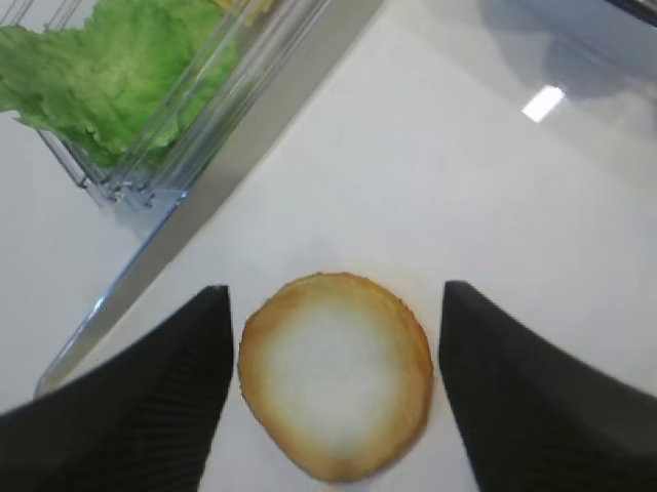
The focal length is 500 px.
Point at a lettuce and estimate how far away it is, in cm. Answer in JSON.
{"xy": [112, 73], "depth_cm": 26.0}
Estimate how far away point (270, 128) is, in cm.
27.9
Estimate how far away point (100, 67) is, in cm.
26.0
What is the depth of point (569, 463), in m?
0.061
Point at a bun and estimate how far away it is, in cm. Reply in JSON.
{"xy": [335, 374], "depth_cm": 24.3}
